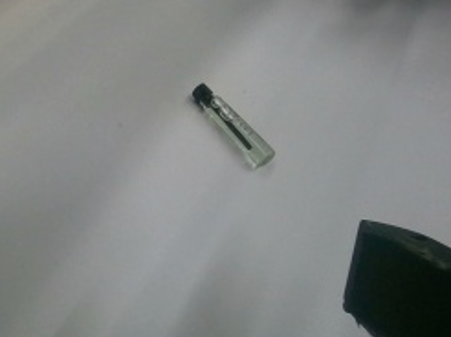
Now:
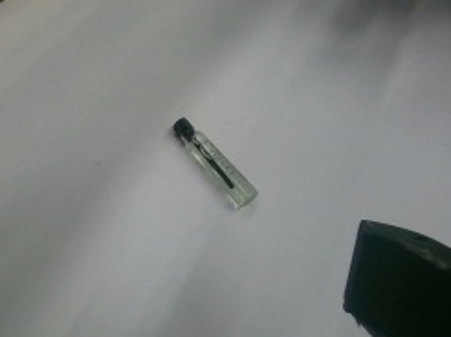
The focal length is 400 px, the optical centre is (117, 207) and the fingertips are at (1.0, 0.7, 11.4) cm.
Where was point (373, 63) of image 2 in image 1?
[387, 37]
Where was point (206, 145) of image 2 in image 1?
[225, 108]
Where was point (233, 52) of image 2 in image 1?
[250, 26]
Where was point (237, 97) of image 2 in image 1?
[254, 68]
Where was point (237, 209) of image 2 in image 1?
[255, 169]
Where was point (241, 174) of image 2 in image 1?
[258, 135]
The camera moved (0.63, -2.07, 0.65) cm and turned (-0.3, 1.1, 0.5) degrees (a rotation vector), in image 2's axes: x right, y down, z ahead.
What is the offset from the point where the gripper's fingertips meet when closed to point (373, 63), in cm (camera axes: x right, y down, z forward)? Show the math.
In image 1: (387, 37)
Lens distortion: small
Without the rotation = (387, 37) rotated by (0.3, -1.1, -0.5) degrees = (375, 34)
Shift in y = 34 - 63 = -29 px
Pixels from centre = 34 - 207 = -173 px
Depth = (focal length · move down - pixels from centre · move ahead) / shift = (400 · (-2.07) - (-173) · 0.65) / (-29) = (-828 - (-112.45)) / (-29) = -715.55 / (-29) = 24.7 cm
Right of the camera ≈ 16.0 cm
Down from the camera ≈ -9.0 cm
Offset = (right, down, depth) - fingertips = (16.0, -9.0, 24.7) - (1.0, 0.7, 11.4) = (15.0, -9.7, 13.3) cm
Would the fingertips close on that exact spot? no
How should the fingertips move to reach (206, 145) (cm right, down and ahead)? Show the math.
In image 1: (225, 108)
Lens distortion: small
Without the rotation = (225, 108) rotated by (0.3, -1.1, -0.5) degrees = (216, 105)
Shift in y = 105 - 145 = -40 px
Pixels from centre = 105 - 207 = -102 px
Depth = (focal length · move down - pixels from centre · move ahead) / shift = (400 · (-2.07) - (-102) · 0.65) / (-40) = (-828 - (-66.3)) / (-40) = -761.7 / (-40) = 19.0 cm
Right of the camera = (x - centre x) · depth / focal length = (206 - 117) · 19.0 / 400 = 4.2 cm
Down from the camera = (y - centre y) · depth / focal length = (145 - 207) · 19.0 / 400 = -2.9 cm
Offset = (right, down, depth) - fingertips = (4.2, -2.9, 19.0) - (1.0, 0.7, 11.4) = (3.2, -3.6, 7.6) cm
Would the fingertips close on that exact spot? no
